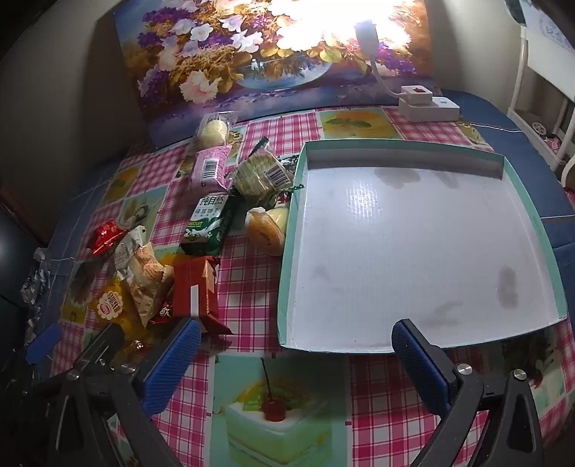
| sensor-to-shallow teal-rimmed white cardboard tray located at [290, 250] distance | 19.8 cm. |
| deeper of the spot at pixel [176, 282] and the spot at pixel [261, 65] | The spot at pixel [261, 65]. |
| dist the spot at pixel [253, 300] to the shallow teal-rimmed white cardboard tray located at [290, 250] | 5.7 cm. |
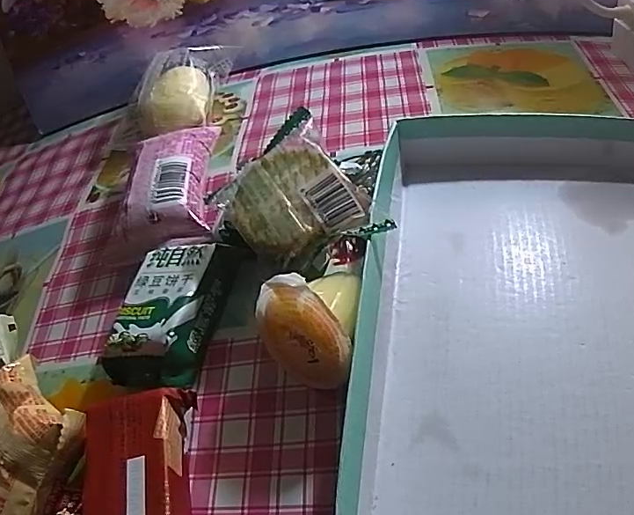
| sensor-to-spot at pixel [85, 359] distance | 26.5 cm. |
| deeper of the spot at pixel [382, 400] and the spot at pixel [469, 511] | The spot at pixel [382, 400]. |
| dist the tablecloth located at [250, 466] to the green biscuit pack located at [171, 312] | 7.6 cm. |
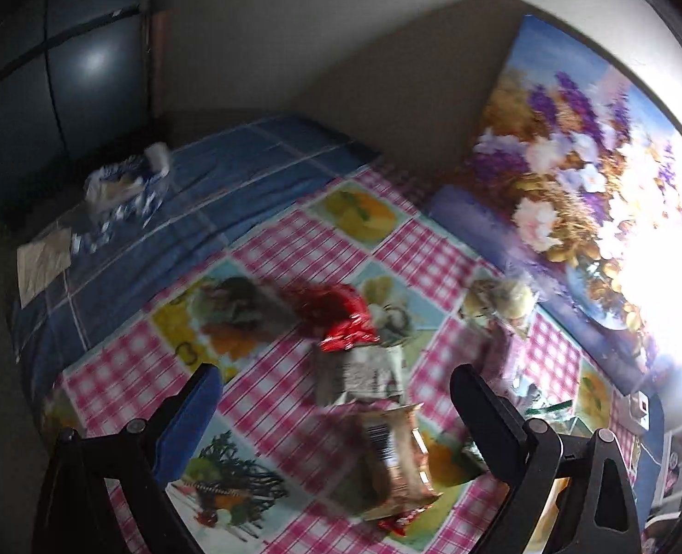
| sensor-to-crumpled red foil wrapper located at [340, 314] distance | 24.9 cm. |
| deeper of the silver-brown barcoded packet located at [391, 459] and the spot at pixel [390, 378] | The spot at pixel [390, 378]. |
| dist the crumpled red foil wrapper located at [340, 314] to the silver-brown barcoded packet located at [391, 459] | 13.2 cm. |
